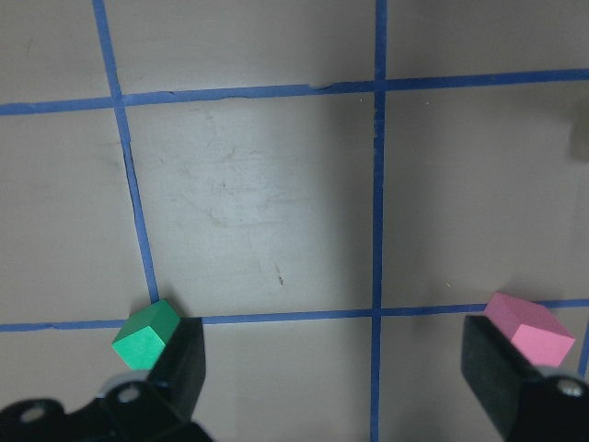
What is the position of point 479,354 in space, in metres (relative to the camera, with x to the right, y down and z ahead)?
(0.054, 0.041, 0.130)

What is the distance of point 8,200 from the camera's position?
421mm

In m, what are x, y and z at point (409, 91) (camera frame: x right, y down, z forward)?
(0.097, -0.114, 0.385)

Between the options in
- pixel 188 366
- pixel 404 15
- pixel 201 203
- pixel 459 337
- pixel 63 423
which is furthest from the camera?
pixel 459 337

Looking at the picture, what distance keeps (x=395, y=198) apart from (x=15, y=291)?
1.344 feet

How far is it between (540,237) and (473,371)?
0.355 metres

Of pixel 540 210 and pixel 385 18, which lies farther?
pixel 540 210

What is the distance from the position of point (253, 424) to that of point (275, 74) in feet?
1.322

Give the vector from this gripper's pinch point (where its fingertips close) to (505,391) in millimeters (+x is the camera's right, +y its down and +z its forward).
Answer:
(42, 7, -46)

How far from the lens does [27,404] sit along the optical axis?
9.3 cm

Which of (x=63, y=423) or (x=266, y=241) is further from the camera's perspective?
(x=266, y=241)

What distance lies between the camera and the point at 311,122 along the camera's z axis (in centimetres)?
39.5

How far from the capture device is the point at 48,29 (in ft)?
1.205

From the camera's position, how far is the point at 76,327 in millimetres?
472

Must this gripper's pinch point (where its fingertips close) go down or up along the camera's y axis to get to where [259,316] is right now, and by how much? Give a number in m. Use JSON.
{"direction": "down", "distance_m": 0.066}

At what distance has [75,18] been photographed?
364 millimetres

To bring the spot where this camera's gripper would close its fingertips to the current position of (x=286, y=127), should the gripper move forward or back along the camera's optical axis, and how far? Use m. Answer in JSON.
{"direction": "forward", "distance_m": 0.238}

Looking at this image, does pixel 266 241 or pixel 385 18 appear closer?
pixel 385 18

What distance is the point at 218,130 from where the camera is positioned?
397 mm

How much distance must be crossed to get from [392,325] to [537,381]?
375mm

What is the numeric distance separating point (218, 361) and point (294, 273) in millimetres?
142

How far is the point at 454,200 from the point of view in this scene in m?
0.421

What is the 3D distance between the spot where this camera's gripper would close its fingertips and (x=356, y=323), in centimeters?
32.4

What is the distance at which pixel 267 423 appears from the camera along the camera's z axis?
1.706 ft

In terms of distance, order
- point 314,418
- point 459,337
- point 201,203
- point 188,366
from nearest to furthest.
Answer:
1. point 188,366
2. point 201,203
3. point 459,337
4. point 314,418

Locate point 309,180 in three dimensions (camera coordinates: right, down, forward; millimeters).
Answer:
(7, -38, 414)

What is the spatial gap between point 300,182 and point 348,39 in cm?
13.4
